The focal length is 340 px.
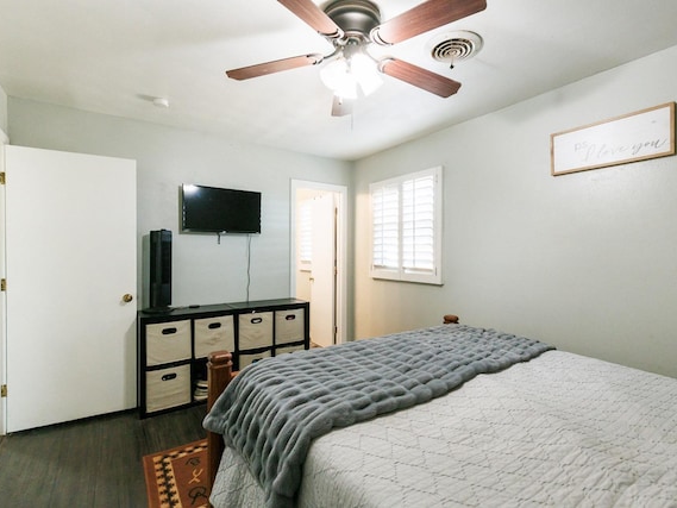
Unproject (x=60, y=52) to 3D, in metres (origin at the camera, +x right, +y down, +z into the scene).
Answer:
(-1.62, -1.17, 2.07)

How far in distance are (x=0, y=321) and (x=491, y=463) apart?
10.4ft

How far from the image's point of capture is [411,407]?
1282mm

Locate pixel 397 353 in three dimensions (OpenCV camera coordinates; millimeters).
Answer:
(318, 530, 1801)

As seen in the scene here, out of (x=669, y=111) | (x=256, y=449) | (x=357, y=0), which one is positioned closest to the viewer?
(x=256, y=449)

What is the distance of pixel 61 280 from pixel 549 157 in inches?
145

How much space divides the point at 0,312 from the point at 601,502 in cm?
342

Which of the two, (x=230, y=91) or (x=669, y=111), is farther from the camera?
(x=230, y=91)

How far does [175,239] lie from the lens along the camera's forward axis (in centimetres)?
329

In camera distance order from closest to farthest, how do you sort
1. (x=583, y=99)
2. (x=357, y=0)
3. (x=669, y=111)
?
(x=357, y=0), (x=669, y=111), (x=583, y=99)

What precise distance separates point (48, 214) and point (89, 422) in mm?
1596

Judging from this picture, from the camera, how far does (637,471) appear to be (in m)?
0.89

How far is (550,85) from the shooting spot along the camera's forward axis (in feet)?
7.45

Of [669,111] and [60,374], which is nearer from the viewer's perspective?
[669,111]

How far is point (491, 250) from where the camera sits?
2.78 m

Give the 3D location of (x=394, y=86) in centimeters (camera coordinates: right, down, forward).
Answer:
(39, -116, 236)

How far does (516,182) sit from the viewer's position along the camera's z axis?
259 cm

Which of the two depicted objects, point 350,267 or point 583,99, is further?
point 350,267

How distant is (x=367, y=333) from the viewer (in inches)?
163

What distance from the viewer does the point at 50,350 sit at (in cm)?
263

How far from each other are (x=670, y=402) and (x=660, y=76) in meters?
1.77

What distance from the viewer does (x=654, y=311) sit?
1.90 m

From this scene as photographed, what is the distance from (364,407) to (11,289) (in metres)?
2.73
